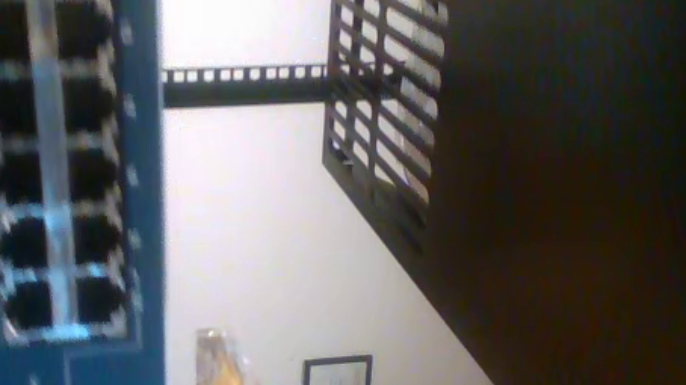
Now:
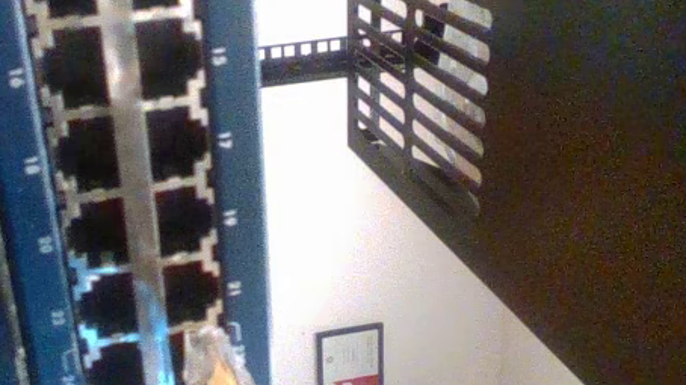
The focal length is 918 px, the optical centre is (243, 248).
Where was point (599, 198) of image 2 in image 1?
[521, 216]
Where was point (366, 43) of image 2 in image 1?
[346, 68]
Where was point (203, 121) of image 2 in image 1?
[111, 90]
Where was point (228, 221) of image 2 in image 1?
[131, 181]
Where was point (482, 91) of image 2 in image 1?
[433, 115]
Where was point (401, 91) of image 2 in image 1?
[368, 113]
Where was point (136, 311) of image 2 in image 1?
[47, 251]
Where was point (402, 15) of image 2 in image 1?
[374, 42]
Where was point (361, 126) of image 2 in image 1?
[336, 146]
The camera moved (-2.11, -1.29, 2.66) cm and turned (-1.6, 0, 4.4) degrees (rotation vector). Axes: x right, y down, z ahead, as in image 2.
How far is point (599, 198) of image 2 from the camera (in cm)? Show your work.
Same point in image 1: (521, 216)
Lens distortion: small
With the camera's turn undone = (521, 216) rotated by (1.6, 0, -4.4) degrees = (517, 169)
Parallax in x = 517 - 599 = -82 px
Pixels from centre = 517 - 243 = 274 px
Depth = (focal length · move right - pixels from centre · move ahead) / parallax = (918 · (-2.11) - 274 · 2.66) / (-82) = (-1936.98 - 728.84) / (-82) = -2665.82 / (-82) = 32.5 cm
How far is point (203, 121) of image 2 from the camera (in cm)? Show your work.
Same point in image 1: (111, 90)
Lens distortion: small
With the camera's turn undone = (111, 90) rotated by (1.6, 0, -4.4) degrees = (98, 74)
Parallax in x = 98 - 203 = -105 px
Pixels from centre = 98 - 243 = -145 px
Depth = (focal length · move right - pixels from centre · move ahead) / parallax = (918 · (-2.11) - (-145) · 2.66) / (-105) = (-1936.98 - (-385.7)) / (-105) = -1551.28 / (-105) = 14.8 cm
